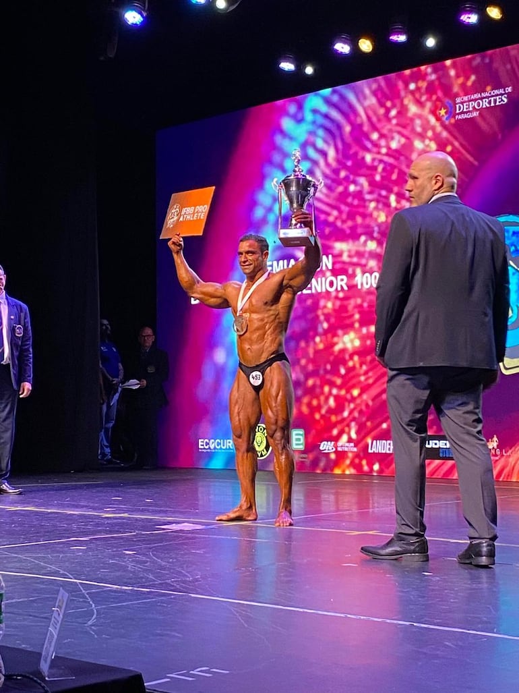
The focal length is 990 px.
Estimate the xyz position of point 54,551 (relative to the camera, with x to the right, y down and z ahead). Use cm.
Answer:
(-86, 86, 417)

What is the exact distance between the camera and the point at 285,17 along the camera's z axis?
9352 millimetres

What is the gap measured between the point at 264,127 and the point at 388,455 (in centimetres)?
371

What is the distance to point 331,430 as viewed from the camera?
9727mm

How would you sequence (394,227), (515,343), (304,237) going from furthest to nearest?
(515,343) → (304,237) → (394,227)

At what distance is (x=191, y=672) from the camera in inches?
84.6

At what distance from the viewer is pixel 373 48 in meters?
9.66

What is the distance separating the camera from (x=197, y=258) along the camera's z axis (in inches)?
436

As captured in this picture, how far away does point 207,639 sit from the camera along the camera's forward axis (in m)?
2.47

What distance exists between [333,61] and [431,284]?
692 cm

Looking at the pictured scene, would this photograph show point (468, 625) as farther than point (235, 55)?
No

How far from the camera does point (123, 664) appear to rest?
2.21 metres

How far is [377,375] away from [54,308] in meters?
3.36

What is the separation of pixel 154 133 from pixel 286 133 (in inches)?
89.8

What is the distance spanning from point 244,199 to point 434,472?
358 centimetres

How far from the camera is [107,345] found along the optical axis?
11.2 meters

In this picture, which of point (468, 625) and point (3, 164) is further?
point (3, 164)

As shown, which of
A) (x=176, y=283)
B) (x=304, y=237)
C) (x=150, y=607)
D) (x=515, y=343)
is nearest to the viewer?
(x=150, y=607)

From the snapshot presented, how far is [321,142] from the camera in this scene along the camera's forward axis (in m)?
9.98

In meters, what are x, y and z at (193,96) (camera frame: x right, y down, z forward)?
(-0.72, -2.74, 10.91)

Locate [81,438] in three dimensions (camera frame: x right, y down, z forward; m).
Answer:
(-1.81, 0.93, 10.10)

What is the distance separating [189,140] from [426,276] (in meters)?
7.84

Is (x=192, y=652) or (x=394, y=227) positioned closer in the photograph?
(x=192, y=652)
